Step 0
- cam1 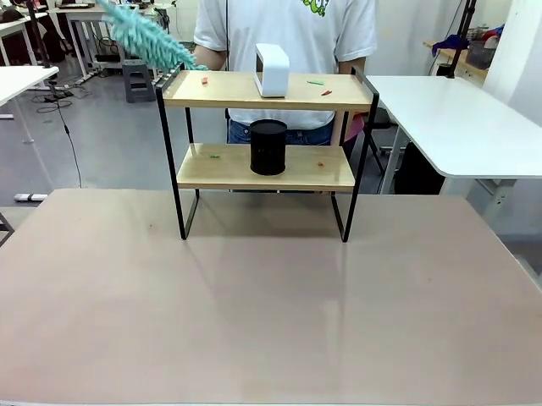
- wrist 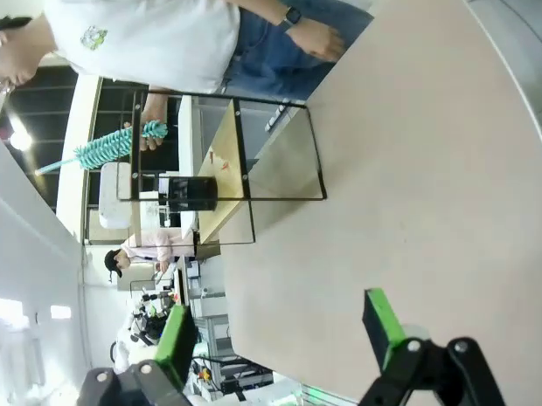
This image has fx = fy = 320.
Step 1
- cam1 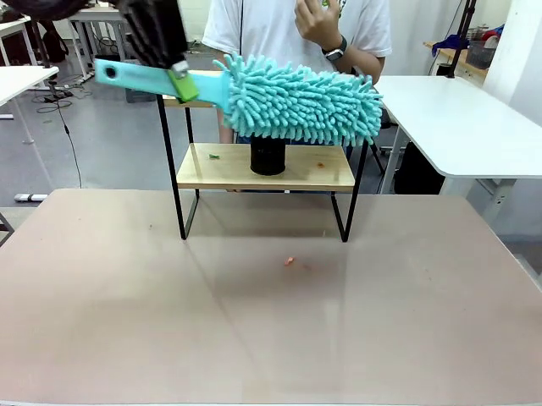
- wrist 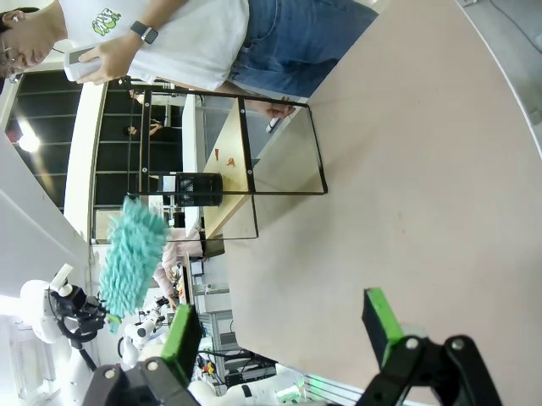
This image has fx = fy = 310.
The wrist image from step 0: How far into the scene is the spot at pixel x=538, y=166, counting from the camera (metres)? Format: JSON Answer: {"value_m": 0.22}
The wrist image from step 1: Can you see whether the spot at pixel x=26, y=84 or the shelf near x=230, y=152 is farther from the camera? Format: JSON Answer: {"value": "spot at pixel x=26, y=84"}
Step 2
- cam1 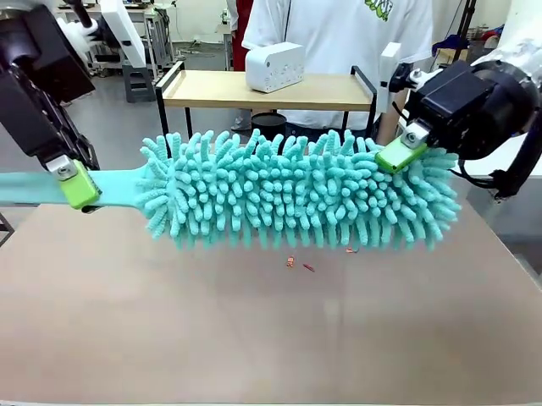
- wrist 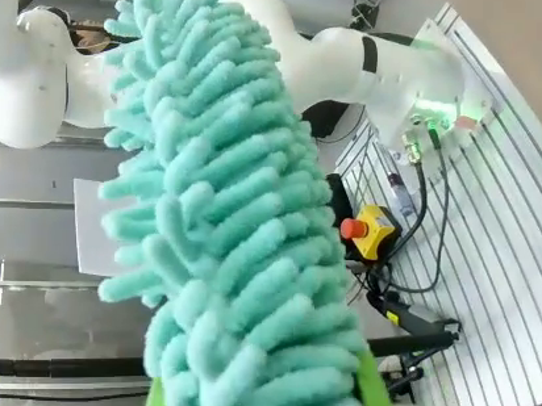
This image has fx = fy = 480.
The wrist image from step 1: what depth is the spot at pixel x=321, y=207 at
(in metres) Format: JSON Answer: {"value_m": 0.60}
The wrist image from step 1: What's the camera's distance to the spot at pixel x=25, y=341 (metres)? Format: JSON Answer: {"value_m": 2.08}
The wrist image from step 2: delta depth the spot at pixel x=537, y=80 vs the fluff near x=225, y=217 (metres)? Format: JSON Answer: {"value_m": 0.31}
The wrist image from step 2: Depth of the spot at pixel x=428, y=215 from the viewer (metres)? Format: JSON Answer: {"value_m": 0.80}
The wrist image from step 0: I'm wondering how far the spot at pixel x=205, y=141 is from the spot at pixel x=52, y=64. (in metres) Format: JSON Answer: {"value_m": 5.90}
